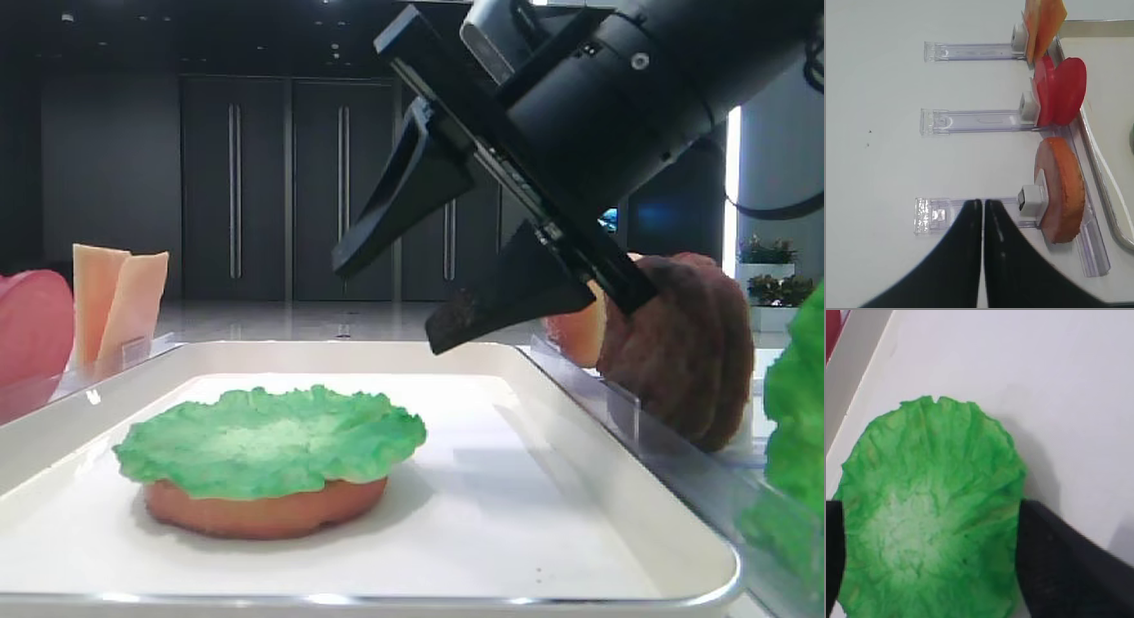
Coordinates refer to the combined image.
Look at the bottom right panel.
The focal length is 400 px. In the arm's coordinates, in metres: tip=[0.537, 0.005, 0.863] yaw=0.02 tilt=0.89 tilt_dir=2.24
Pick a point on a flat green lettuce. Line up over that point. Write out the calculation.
Flat green lettuce: pixel (933, 531)
Where the gripper would land: (1006, 535)
Offset right in the image ≈ -0.037 m
Offset up in the image ≈ 0.003 m
Image right, in the arm's axes = (cos(yaw), sin(yaw)) = (cos(0.02), sin(0.02)) = (1.000, 0.020)
Image up, in the arm's axes = (-sin(yaw), cos(yaw)) = (-0.020, 1.000)
Move = offset right × image right + offset up × image up = -0.037 × (1.000, 0.020) + 0.003 × (-0.020, 1.000) = (-0.037, 0.002) m
Target = tip + move = (0.537, 0.005) + (-0.037, 0.002) = (0.500, 0.007) m
Length of the move = √((-0.037)² + 0.002²) = 0.037 m
Lined up before the move (within 0.02 m)? 0.037 ≥ 0.02, so no
